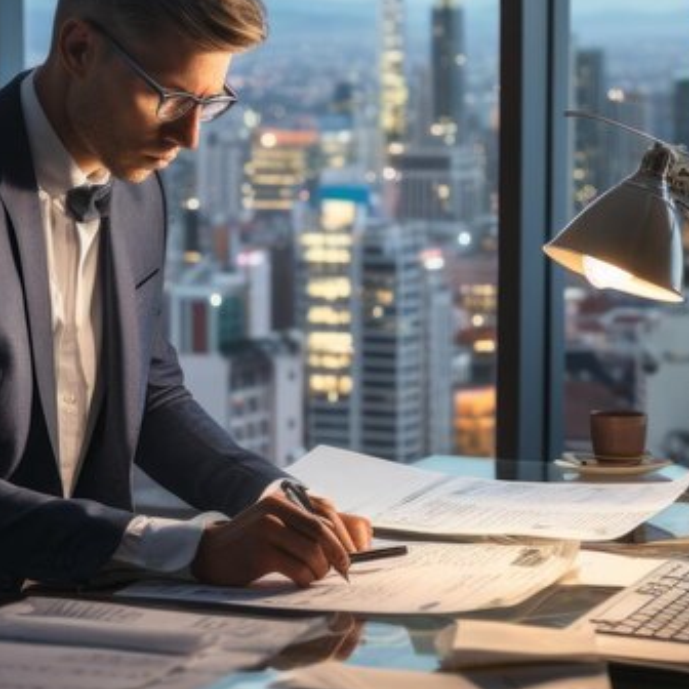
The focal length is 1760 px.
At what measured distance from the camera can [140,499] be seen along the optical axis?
3.79 m

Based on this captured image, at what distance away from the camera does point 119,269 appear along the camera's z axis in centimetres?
225

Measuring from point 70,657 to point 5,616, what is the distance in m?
0.16

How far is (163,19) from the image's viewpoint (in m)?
2.07

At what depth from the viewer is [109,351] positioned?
2.23 metres

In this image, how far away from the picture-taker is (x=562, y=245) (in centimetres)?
203

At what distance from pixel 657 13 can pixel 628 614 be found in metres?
2.12

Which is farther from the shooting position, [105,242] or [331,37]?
[331,37]

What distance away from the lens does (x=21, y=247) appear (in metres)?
2.06

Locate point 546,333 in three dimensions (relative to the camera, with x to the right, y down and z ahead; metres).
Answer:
(0.42, -0.02, 3.64)

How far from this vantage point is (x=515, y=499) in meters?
2.15

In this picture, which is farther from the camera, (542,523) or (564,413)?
(564,413)

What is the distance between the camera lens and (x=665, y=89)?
3.52m

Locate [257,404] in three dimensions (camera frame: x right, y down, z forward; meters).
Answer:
(-0.19, 0.13, 3.83)

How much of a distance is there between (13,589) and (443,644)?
1.84ft

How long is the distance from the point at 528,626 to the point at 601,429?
0.97 metres

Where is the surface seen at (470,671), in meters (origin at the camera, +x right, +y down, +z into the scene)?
(0.10, 0.26, 1.40)

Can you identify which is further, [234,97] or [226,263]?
[226,263]

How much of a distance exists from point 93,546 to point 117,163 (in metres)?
0.62

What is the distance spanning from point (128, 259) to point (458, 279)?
1.49m

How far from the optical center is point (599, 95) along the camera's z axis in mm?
3578
